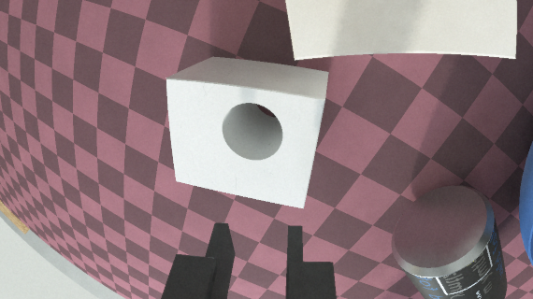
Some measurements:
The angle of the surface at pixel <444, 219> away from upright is 0°.
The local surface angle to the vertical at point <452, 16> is 90°.
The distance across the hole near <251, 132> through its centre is 29 millimetres.
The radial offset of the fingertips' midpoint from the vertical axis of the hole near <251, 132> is 42 millimetres.
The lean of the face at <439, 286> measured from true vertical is 68°.
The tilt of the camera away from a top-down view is 32°.
